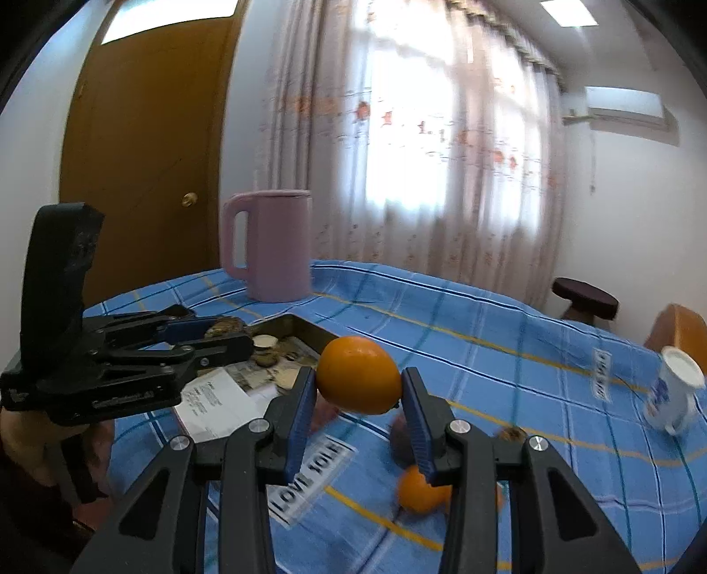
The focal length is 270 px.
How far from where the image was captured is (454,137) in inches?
47.71

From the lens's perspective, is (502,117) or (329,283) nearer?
(329,283)

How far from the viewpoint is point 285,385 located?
0.25 meters

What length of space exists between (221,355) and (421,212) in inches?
53.11

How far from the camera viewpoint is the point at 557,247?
1923mm

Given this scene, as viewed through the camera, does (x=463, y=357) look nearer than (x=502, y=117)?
Yes

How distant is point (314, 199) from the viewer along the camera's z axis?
1094 mm

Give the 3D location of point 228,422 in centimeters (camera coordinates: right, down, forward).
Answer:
(-12.5, 11.6, 22.6)

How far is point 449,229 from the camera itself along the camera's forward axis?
1.41 m

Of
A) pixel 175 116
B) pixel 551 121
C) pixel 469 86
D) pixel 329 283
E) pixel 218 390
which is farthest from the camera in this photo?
pixel 551 121

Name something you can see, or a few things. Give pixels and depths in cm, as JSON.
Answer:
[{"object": "tin", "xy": [305, 331], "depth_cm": 35.5}]

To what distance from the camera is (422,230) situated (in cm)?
136.3

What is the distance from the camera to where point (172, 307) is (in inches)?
16.89

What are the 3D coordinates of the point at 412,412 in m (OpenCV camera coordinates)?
(0.020, 0.038, 0.088)

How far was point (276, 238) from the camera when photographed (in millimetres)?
477

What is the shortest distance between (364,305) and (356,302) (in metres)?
0.02

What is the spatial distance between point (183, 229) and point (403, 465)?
1164 mm

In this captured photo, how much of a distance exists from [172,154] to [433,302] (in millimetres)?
1122
